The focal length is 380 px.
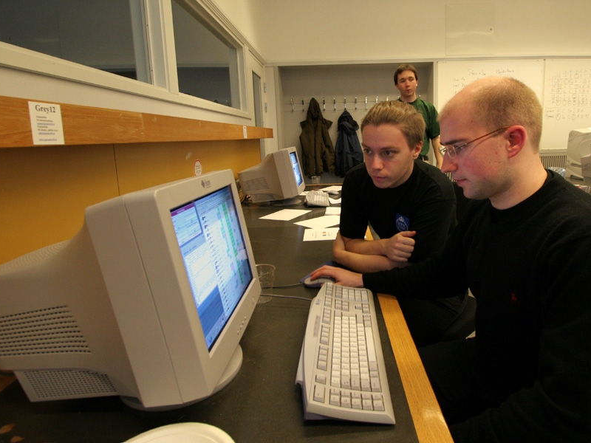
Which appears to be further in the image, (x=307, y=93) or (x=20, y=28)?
(x=307, y=93)

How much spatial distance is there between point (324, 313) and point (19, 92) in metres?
0.92

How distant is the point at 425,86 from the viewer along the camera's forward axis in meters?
4.74

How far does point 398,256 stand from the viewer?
1.29m

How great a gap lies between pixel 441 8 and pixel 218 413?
498 cm

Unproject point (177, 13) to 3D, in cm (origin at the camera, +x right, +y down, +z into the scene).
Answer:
(-104, -184, 343)

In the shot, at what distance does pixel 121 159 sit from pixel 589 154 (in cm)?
361

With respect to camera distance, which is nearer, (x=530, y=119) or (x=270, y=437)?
(x=270, y=437)

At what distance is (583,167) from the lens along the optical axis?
3117mm

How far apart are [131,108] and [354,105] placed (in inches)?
147

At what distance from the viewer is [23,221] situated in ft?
3.17

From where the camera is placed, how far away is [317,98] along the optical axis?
481cm

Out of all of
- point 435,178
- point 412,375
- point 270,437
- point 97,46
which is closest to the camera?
point 270,437

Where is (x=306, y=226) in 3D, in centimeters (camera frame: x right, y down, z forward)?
(6, 3, 203)

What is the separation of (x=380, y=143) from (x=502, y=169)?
1.82 feet

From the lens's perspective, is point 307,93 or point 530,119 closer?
point 530,119

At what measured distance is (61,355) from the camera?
2.14 ft

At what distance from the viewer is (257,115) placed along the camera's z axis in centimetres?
412

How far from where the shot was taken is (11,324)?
0.66m

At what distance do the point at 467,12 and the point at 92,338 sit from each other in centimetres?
509

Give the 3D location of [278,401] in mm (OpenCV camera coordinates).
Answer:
(-30, 320, 684)

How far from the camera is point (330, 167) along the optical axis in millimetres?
4799

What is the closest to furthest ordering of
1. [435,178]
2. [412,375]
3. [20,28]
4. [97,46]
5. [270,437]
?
[270,437] → [412,375] → [435,178] → [20,28] → [97,46]
